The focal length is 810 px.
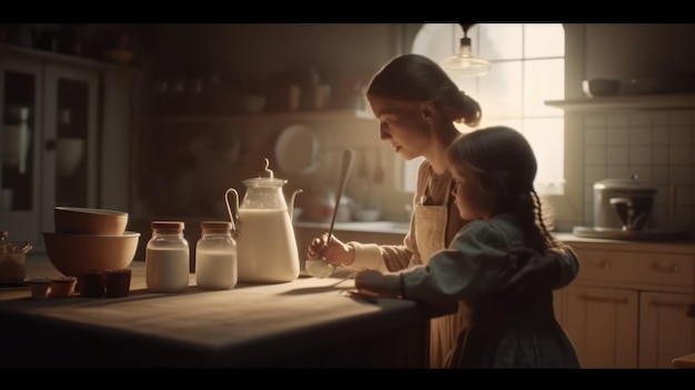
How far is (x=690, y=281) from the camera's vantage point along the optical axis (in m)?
2.95

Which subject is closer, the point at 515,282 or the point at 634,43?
the point at 515,282

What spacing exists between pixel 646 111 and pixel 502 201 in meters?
2.44

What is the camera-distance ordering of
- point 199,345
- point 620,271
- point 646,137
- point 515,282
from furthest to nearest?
point 646,137
point 620,271
point 515,282
point 199,345

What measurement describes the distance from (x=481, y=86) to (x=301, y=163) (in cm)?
110

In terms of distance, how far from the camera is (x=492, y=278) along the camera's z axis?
4.58ft

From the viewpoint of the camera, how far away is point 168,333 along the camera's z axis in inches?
44.4

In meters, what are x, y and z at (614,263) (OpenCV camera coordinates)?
(1.02, 0.26, 3.10)

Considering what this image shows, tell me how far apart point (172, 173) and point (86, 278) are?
3.71 m

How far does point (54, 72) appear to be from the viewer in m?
4.40

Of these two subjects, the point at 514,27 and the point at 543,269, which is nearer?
the point at 543,269

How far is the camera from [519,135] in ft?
4.91

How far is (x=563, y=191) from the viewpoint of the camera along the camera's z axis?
152 inches

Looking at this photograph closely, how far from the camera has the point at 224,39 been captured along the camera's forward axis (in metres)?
5.08

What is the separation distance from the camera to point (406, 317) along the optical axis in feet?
4.56

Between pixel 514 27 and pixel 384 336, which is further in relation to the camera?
pixel 514 27

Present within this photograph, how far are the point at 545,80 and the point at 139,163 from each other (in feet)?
8.38

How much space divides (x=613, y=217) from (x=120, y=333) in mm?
2627

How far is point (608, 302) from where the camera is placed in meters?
3.09

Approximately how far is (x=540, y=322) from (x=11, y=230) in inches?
136

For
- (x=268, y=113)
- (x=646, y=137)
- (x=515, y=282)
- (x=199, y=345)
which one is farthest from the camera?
(x=268, y=113)

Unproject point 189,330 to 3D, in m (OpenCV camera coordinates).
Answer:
(-0.22, 0.19, 1.15)

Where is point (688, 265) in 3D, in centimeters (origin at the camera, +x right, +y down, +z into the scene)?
(125, 26, 296)
